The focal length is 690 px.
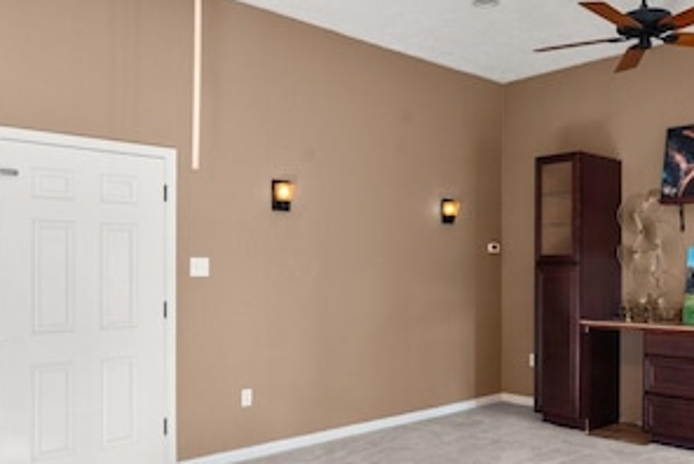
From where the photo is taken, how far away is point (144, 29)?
4.79 metres

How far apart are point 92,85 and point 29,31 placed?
420mm

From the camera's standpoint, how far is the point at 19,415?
4.23 meters

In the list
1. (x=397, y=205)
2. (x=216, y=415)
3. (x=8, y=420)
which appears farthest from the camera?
(x=397, y=205)

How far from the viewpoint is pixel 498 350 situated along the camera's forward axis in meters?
6.75

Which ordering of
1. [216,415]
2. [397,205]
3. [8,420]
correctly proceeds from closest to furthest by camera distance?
[8,420] < [216,415] < [397,205]

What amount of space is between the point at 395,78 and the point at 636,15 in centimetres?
255

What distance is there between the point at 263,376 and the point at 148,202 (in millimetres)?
1479

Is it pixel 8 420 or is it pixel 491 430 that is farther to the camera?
pixel 491 430

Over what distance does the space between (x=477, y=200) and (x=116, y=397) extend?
368cm

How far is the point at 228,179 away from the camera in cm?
510

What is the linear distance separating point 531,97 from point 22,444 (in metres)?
5.08

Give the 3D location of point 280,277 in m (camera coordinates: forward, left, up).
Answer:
(5.31, 0.47, -0.35)

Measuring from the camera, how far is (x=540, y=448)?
4915 millimetres

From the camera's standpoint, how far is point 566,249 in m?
5.70

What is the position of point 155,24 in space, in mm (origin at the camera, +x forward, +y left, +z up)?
(4838, 1203, 1341)

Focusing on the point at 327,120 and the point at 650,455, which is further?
the point at 327,120

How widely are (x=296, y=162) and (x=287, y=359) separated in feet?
4.94

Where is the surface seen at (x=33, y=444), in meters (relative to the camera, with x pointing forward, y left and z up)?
(4.26, 1.77, -1.24)

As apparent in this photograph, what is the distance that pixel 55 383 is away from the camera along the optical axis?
4.36m

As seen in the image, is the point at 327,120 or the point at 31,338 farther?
the point at 327,120

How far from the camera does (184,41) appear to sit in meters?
4.94

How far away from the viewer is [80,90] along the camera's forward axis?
4.54 m
